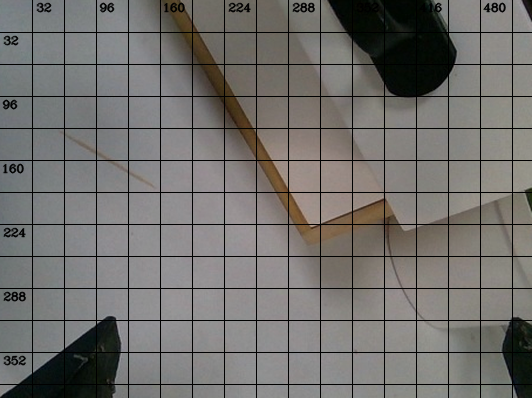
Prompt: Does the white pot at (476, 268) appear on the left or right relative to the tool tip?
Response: Right

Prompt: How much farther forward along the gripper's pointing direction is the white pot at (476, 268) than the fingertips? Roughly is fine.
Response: 24 cm

